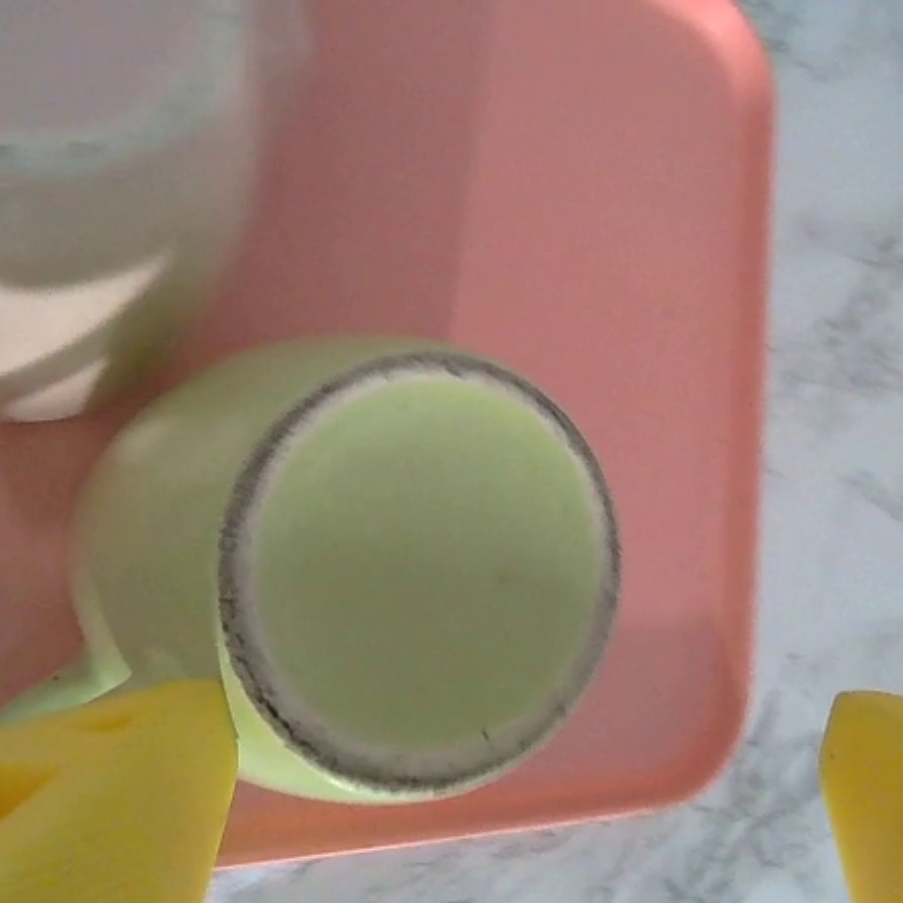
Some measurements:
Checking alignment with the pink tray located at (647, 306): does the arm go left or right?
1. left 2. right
2. right
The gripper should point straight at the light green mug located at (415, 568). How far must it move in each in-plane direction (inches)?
left 0.6 inches; up 0.6 inches
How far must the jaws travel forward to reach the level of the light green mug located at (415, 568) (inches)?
0.5 inches
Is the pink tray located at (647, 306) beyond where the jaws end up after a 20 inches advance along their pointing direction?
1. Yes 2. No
2. No
